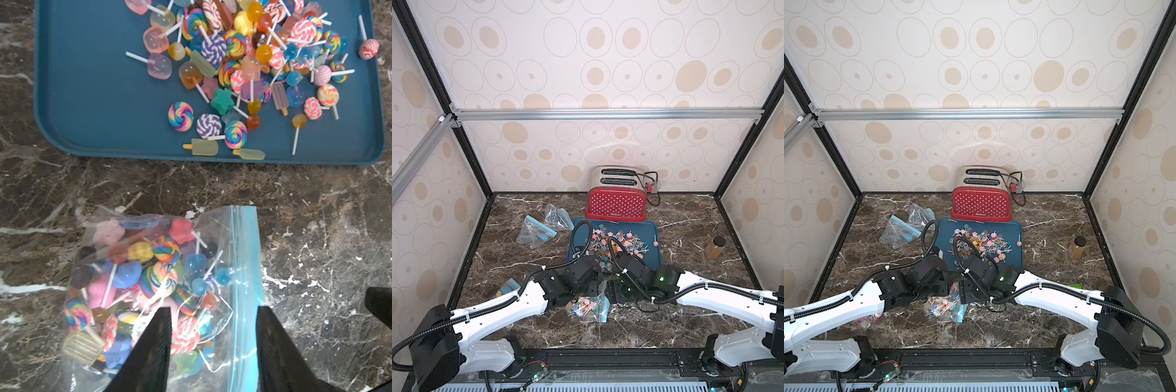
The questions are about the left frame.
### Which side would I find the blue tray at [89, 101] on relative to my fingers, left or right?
left

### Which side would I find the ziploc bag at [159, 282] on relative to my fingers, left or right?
left

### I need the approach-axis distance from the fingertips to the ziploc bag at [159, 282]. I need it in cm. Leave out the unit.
6.8

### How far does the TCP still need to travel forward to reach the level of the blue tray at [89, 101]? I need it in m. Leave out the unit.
0.141

